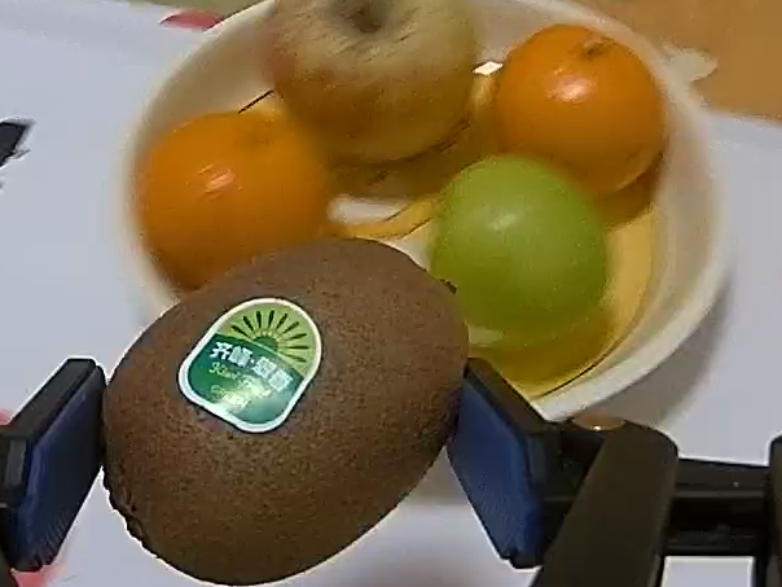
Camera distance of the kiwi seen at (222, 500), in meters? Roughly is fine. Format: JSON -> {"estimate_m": 0.12}
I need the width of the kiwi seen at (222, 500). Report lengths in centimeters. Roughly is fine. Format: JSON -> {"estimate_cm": 6}
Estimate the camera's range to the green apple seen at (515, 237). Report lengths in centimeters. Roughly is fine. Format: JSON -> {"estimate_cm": 25}
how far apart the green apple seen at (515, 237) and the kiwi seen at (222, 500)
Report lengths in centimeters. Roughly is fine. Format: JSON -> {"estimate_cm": 16}
